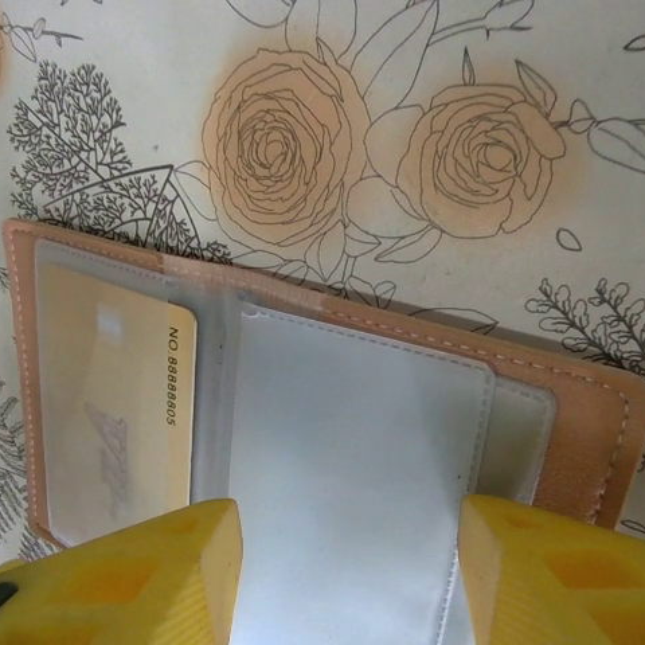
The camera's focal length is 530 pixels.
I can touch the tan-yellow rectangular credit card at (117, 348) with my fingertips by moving 6 cm to the left, 1 cm up and 5 cm forward.
